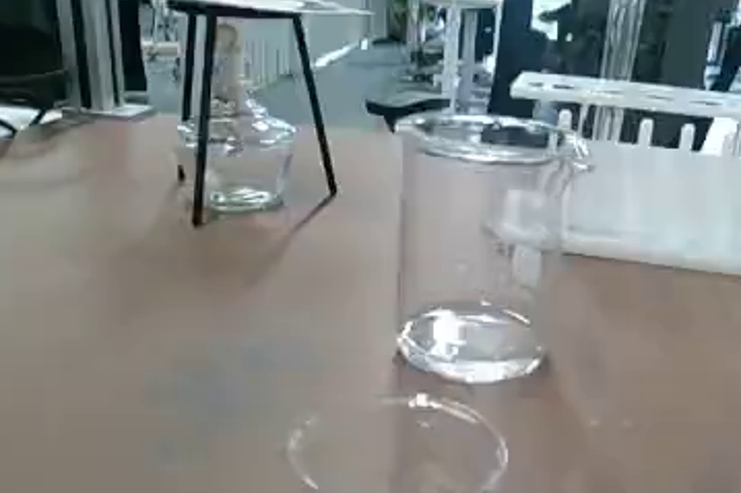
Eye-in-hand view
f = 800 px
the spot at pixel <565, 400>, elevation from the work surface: 0 cm
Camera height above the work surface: 17 cm
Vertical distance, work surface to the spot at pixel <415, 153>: 9 cm
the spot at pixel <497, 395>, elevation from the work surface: 0 cm
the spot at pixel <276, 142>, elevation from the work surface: 4 cm
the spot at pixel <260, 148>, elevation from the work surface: 4 cm
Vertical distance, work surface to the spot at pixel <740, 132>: 8 cm
